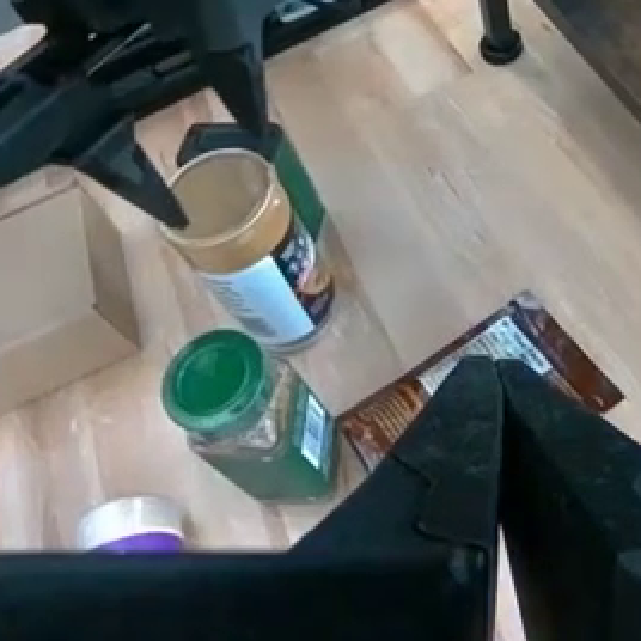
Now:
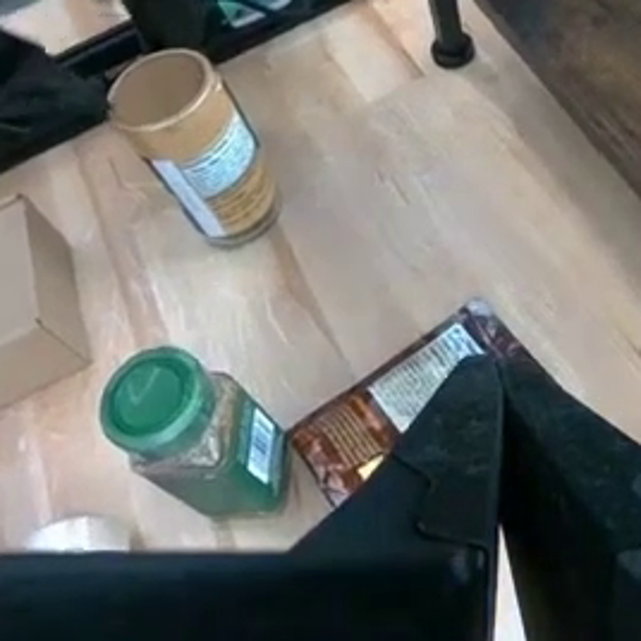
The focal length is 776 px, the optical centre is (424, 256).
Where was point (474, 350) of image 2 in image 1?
[518, 343]
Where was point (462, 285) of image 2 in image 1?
[513, 279]
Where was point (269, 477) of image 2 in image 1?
[320, 462]
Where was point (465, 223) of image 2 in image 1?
[513, 217]
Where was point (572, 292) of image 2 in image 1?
[622, 288]
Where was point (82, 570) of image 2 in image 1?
on the gripper
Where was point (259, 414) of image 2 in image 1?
[312, 400]
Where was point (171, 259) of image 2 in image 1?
hidden
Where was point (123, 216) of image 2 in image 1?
hidden
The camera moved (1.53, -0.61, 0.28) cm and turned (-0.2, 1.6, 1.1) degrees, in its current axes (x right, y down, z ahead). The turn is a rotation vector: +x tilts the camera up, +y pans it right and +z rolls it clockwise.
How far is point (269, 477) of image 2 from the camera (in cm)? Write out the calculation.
In image 1: (320, 462)
Lens distortion: small
With the camera's turn undone = (320, 462) rotated by (0.2, -1.6, -1.1) degrees = (302, 462)
Parallax in x = 302 − 269 = 33 px
Pixels from centre = 302 − 424 = -122 px
Depth = (focal length × move right − pixels from centre × move ahead) / parallax = (776 × 1.53 − (-122) × 0.28) / 33 = (1187.28 − (-34.16)) / 33 = 1221.44 / 33 = 37.0 cm
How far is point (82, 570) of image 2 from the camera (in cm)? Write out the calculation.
In image 1: it moves with the camera, so can't triangulate
Estimated depth ≈ 3.5 cm
